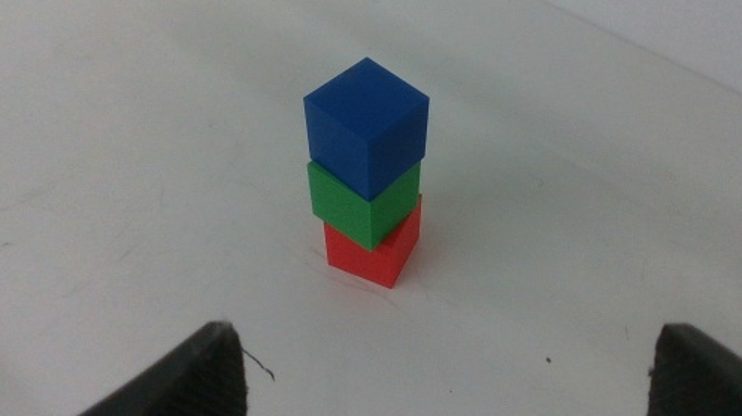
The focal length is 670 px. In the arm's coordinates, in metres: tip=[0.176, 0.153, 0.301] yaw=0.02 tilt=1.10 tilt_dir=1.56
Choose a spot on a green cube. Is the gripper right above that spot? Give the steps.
Green cube: at (363, 218)
Where the gripper would land: below the picture
Error right in the picture ≈ -0.028 m
Error up in the picture ≈ 0.207 m
Picture right, in the arm's axes = (cos(yaw), sin(yaw)) = (cos(0.02), sin(0.02)) = (1.000, 0.020)
Picture up, in the arm's axes = (-sin(yaw), cos(yaw)) = (-0.020, 1.000)
Move = error right × picture right + error up × picture up = -0.028 × (1.000, 0.020) + 0.207 × (-0.020, 1.000) = (-0.032, 0.206) m
New position = tip + move = (0.176, 0.153) + (-0.032, 0.206) = (0.144, 0.359) m
Length of the move = √((-0.032)² + 0.206²) = 0.208 m
Lined up (within 0.02 m)? 0.208 ≥ 0.02, so no
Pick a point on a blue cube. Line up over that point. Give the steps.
Blue cube: at (366, 111)
Where the gripper would land: below the picture
Error right in the picture ≈ -0.027 m
Error up in the picture ≈ 0.217 m
Picture right, in the arm's axes = (cos(yaw), sin(yaw)) = (cos(0.02), sin(0.02)) = (1.000, 0.020)
Picture up, in the arm's axes = (-sin(yaw), cos(yaw)) = (-0.020, 1.000)
Move = error right × picture right + error up × picture up = -0.027 × (1.000, 0.020) + 0.217 × (-0.020, 1.000) = (-0.031, 0.216) m
New position = tip + move = (0.176, 0.153) + (-0.031, 0.216) = (0.145, 0.369) m
Length of the move = √((-0.031)² + 0.216²) = 0.218 m
Lined up to begin with (within 0.02 m)? 0.218 ≥ 0.02, so no
